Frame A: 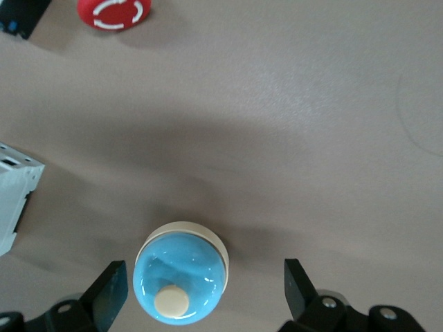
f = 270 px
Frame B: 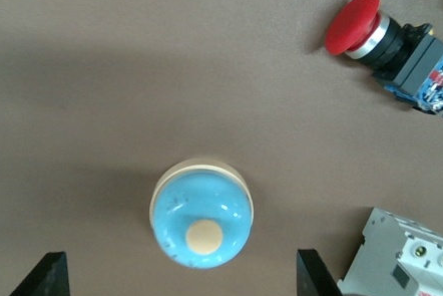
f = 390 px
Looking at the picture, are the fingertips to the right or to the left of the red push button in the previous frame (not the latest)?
Right.

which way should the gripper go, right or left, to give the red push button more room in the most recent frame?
Left.

